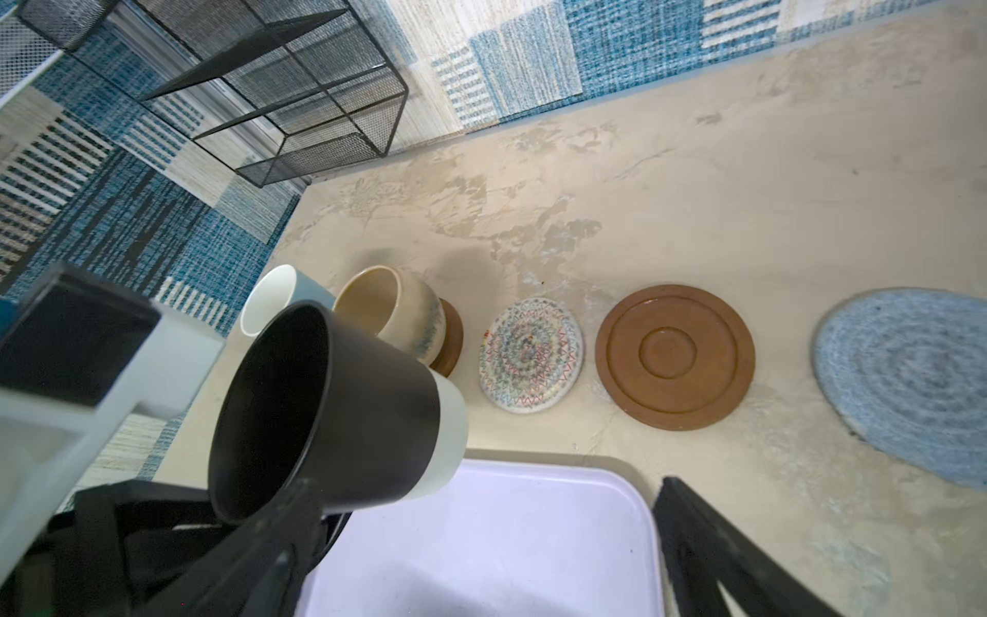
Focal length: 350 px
From which side should air be blown at the brown wooden coaster seen at column 673, row 339 to move it toward the photo's middle, left or right?
right

If the left and right halves of the photo were swapped, would the brown wooden coaster seen at column 673, row 339 end up in the left half?
yes

Were the speckled white mug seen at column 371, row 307 dragged directly toward the gripper, would it drift left or right in this view?
right

On which side of the speckled white mug, left or right as the camera sees it, should a brace go so it doesn't tip when the gripper pushes it sideways?
left

